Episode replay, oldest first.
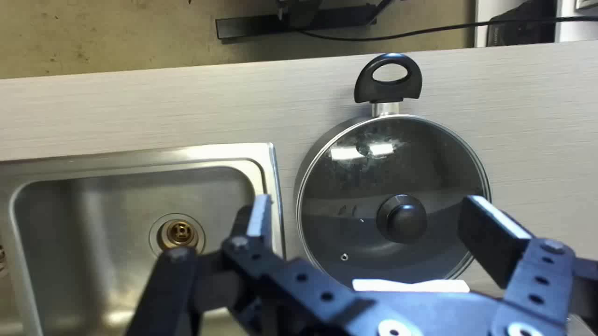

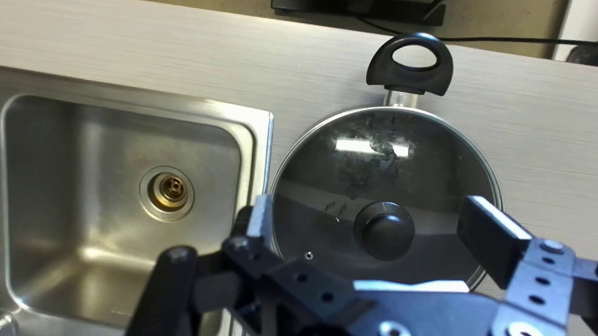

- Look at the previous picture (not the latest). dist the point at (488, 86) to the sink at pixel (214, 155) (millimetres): 439
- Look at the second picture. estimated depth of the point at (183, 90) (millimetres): 502
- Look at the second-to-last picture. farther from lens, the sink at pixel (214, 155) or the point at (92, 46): point at (92, 46)
